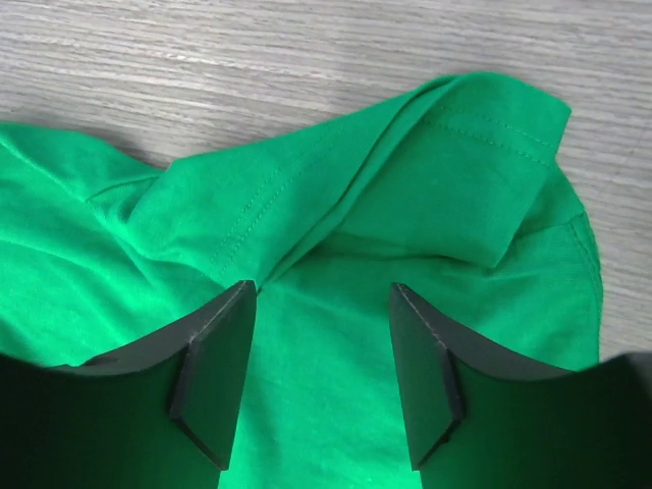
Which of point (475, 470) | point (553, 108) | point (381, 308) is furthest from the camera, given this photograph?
point (381, 308)

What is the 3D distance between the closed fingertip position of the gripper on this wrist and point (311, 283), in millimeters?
23

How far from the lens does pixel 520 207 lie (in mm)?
146

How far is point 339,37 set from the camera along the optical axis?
0.153m

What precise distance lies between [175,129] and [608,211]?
177 mm

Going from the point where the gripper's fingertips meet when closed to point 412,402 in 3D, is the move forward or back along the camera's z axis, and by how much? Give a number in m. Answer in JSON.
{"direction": "back", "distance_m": 0.036}

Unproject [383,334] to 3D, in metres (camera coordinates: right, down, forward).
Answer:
(0.024, 0.038, 0.170)

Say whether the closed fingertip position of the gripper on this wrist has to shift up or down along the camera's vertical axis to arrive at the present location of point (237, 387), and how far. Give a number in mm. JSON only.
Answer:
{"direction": "down", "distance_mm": 26}

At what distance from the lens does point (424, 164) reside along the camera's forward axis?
153 millimetres

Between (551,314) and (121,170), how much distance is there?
191 millimetres

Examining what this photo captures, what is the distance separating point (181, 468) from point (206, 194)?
11.5cm

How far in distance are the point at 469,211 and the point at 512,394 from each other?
0.108m

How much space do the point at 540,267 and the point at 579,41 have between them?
7.9cm

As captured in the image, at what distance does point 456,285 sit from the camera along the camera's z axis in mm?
159

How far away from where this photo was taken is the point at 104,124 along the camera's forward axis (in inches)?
7.30

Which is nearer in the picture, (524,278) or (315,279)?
(524,278)

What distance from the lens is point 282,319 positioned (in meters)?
0.180

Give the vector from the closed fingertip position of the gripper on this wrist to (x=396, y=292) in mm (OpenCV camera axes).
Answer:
(27, -1, -10)

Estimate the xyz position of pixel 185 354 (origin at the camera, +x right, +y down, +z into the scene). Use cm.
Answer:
(-2.9, 2.3, 8.2)

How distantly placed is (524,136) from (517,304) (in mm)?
63

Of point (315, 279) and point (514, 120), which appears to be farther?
point (315, 279)

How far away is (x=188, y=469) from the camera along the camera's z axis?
0.083 m

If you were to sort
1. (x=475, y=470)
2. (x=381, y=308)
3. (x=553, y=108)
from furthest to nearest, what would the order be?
(x=381, y=308) > (x=553, y=108) > (x=475, y=470)

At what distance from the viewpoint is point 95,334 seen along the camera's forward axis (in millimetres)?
205

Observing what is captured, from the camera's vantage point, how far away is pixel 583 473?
0.044m

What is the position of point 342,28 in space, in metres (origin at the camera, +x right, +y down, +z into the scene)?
(0.006, -0.083, 0.152)

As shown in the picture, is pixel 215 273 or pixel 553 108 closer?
pixel 553 108
